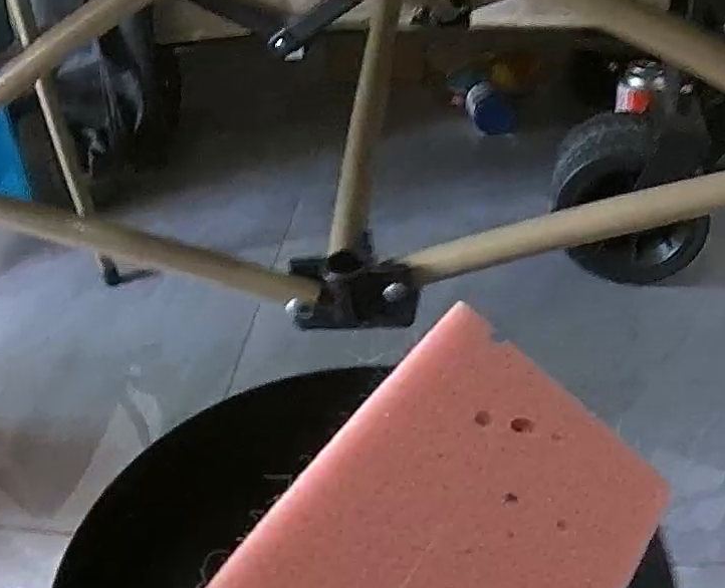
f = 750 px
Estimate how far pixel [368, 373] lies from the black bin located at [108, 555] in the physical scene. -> 0.127 meters
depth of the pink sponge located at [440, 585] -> 0.118 meters
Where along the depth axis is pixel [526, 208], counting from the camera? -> 0.905 meters
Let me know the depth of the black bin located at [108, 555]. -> 0.263 meters
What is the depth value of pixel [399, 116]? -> 1.150 meters
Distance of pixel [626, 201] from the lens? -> 0.254 meters
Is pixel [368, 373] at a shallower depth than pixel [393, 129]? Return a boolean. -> true
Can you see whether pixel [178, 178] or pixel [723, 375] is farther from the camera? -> pixel [178, 178]
